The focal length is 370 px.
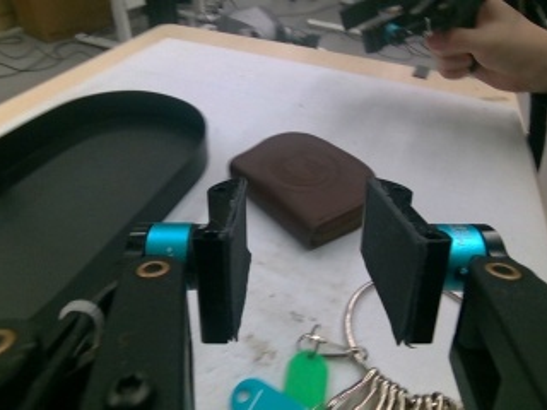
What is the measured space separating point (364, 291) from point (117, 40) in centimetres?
238.2

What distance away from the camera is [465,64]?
0.371 m

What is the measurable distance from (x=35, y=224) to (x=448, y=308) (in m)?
0.294

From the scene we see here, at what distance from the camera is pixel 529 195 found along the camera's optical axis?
0.326 meters

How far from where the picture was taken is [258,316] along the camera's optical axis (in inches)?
8.85

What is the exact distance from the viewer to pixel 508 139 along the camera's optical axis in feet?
1.297

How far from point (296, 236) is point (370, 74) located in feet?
1.131

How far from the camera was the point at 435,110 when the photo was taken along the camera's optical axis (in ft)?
1.428

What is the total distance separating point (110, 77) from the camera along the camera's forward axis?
457mm

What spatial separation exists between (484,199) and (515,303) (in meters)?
0.293

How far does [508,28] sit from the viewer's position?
13.36 inches

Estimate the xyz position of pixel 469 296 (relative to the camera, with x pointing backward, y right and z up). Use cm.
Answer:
(-7.3, 3.8, -1.8)

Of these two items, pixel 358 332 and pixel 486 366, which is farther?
pixel 358 332

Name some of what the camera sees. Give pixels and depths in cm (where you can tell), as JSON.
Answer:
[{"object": "key ring", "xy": [358, 356]}, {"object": "pouch", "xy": [305, 183], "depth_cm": 27.9}]

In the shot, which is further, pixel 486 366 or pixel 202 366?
pixel 202 366

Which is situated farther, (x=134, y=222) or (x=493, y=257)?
(x=134, y=222)

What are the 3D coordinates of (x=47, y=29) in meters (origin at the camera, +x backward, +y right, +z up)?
(-2.107, -1.298, 1.004)

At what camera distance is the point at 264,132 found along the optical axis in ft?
1.243
